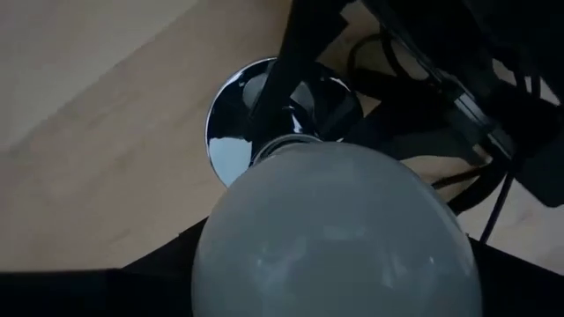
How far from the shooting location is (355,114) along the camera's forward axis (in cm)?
18.2

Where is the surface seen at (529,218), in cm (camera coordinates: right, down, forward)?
(20.1, 4.8, 23.0)

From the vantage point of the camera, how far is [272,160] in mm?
70

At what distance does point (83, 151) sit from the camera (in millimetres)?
187

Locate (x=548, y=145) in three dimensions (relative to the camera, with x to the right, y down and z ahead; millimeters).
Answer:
(95, -5, 101)

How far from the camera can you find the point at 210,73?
176mm

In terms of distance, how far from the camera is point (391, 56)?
182 millimetres

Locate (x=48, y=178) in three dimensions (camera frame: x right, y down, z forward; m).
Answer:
(-0.159, 0.013, 0.192)

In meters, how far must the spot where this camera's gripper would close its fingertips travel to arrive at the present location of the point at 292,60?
0.061

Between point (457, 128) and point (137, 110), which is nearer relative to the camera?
point (457, 128)

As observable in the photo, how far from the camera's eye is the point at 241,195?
6.6 centimetres

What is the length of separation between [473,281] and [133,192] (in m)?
0.203

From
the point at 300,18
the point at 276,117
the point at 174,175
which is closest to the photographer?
the point at 300,18

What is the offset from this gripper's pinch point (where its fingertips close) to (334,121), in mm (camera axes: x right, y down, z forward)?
(22, -43, 73)

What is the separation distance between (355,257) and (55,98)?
20.3cm

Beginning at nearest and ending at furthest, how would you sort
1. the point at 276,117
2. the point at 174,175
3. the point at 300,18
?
the point at 300,18 → the point at 276,117 → the point at 174,175

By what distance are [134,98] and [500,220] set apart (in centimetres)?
28.8

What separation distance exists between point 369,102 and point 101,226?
0.687 ft

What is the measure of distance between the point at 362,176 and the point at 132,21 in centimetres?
16.7

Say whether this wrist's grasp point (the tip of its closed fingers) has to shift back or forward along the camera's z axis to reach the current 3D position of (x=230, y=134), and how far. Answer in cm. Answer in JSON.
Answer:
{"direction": "forward", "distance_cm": 7.8}

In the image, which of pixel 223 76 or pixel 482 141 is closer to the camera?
pixel 482 141

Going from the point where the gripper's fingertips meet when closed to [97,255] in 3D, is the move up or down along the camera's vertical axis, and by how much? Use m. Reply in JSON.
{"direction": "down", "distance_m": 0.055}

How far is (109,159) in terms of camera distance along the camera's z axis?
191 mm

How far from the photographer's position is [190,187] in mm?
202

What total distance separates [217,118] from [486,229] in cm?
23.0

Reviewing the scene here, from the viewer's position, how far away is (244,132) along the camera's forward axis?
186 mm

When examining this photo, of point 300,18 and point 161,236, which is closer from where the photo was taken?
point 300,18
